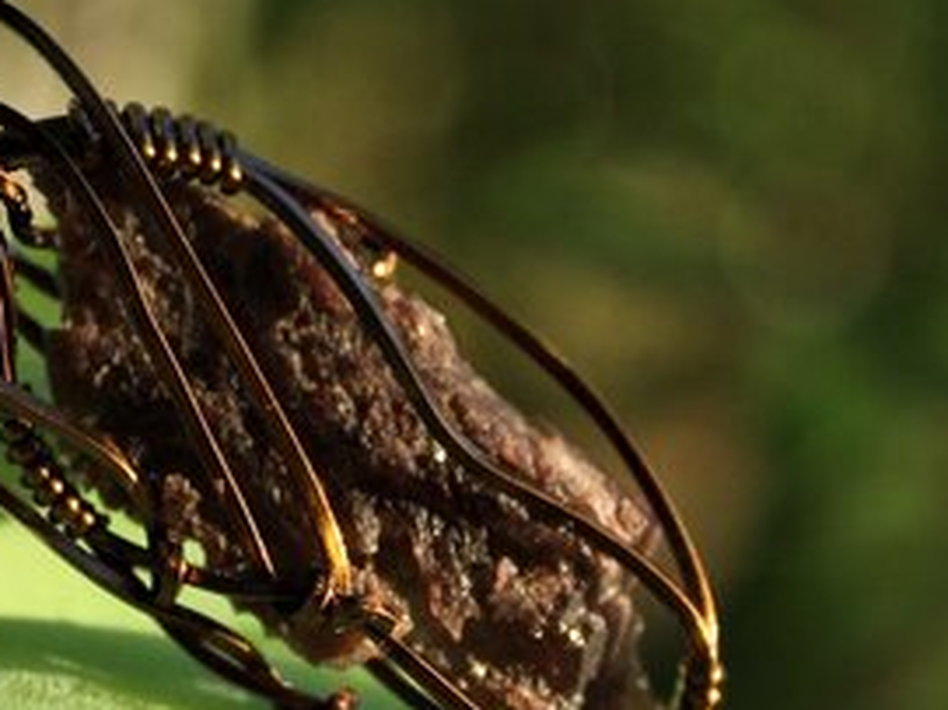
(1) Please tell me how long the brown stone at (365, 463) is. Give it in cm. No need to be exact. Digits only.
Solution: 3
